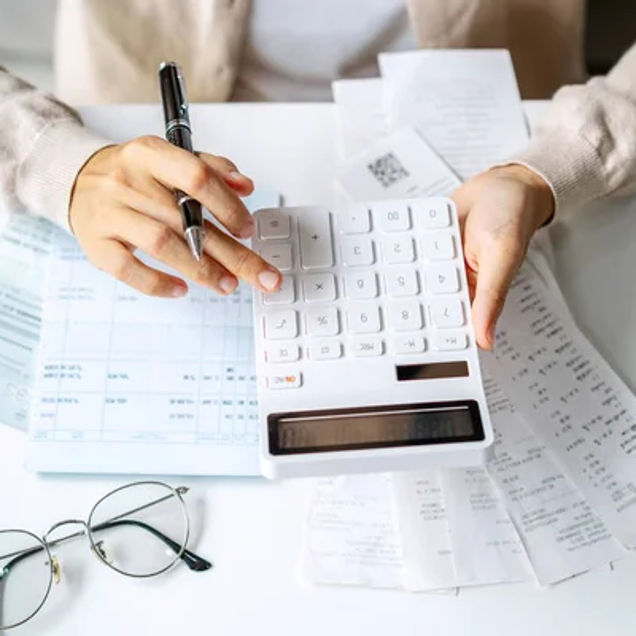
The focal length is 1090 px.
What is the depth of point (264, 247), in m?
0.638
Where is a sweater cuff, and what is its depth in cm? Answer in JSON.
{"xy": [56, 167], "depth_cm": 70.0}
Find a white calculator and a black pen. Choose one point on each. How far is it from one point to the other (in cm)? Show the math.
White calculator: pixel (368, 342), depth ≈ 61.4 cm
Black pen: pixel (182, 142), depth ≈ 65.6 cm
Difference in the image plane ≈ 16.3 cm
Depth difference = 65.6 - 61.4 = 4.2 cm
Straight-line distance = √(difference in the image plane² + depth difference²) = √(16.3² + 4.2²) = 16.8 cm
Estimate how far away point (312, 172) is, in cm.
77.2
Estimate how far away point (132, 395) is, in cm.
68.1
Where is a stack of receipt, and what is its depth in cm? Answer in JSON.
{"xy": [533, 380], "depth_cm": 69.2}
